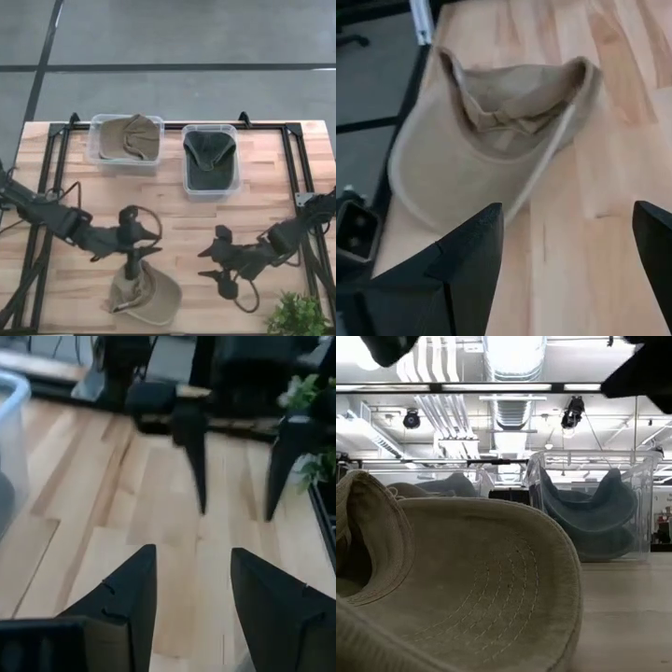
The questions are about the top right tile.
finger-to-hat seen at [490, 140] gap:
22.5 cm.
